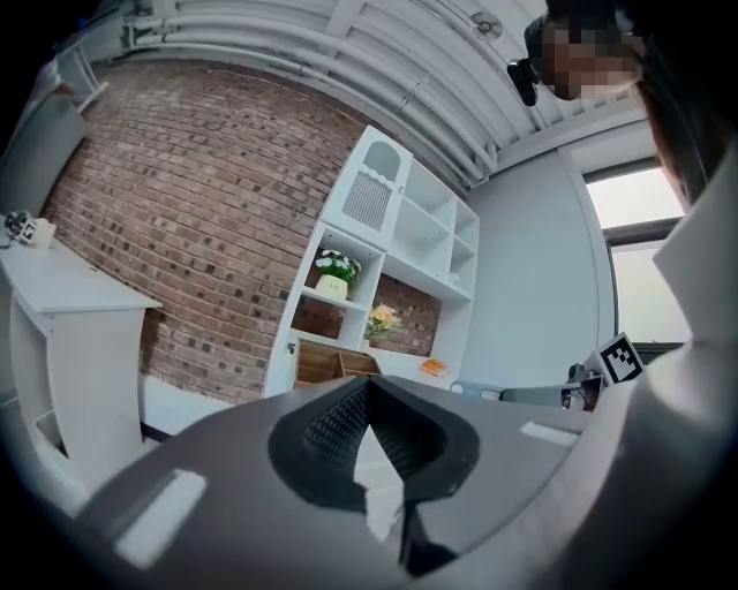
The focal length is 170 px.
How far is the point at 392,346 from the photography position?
110.6 centimetres

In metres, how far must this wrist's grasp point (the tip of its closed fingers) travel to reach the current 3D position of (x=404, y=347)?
1.120

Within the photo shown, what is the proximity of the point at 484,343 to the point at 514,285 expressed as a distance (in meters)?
0.506

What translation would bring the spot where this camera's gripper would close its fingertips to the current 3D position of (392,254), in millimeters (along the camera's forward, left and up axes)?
(636, -97, 215)

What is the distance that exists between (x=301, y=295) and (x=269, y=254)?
263 mm

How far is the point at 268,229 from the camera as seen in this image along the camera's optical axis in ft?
2.557

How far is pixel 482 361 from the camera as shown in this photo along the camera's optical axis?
3.687 feet

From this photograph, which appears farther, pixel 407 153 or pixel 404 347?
pixel 404 347

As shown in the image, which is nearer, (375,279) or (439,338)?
(375,279)

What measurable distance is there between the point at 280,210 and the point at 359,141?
1.730 feet

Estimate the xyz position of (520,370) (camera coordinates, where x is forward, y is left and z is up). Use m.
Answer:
(0.883, -1.013, -0.532)

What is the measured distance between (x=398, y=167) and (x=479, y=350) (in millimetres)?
1365

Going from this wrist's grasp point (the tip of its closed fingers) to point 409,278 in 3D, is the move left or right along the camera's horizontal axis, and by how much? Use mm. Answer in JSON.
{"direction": "right", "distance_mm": 227}

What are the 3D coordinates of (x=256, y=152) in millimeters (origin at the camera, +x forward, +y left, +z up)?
(729, 635, 787)

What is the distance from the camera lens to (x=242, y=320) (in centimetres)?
71.0

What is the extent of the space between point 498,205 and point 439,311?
47.92 inches

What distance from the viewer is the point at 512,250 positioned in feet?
3.840

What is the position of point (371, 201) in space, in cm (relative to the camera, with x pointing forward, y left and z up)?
(69.9, -1.4, 38.7)

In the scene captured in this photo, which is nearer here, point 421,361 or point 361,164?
point 361,164

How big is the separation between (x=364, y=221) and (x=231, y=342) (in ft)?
2.688

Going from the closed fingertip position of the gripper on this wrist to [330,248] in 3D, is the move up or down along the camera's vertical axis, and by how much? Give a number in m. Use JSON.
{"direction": "up", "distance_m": 0.252}

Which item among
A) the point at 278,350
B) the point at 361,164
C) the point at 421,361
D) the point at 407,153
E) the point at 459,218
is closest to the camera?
the point at 278,350

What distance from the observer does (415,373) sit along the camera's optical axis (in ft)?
3.080

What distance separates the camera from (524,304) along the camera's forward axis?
1.001 m

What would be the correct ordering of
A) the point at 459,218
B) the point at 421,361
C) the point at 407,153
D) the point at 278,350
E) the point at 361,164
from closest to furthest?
the point at 278,350
the point at 361,164
the point at 407,153
the point at 421,361
the point at 459,218

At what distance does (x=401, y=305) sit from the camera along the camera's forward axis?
1.153 m

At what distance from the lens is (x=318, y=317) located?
0.884 metres
